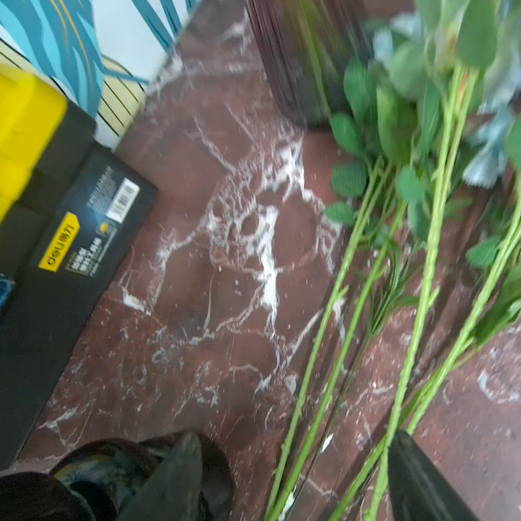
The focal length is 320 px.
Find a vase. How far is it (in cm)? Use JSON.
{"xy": [296, 49], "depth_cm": 25.5}
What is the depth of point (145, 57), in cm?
47.3
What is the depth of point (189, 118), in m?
0.406
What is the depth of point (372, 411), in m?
0.247
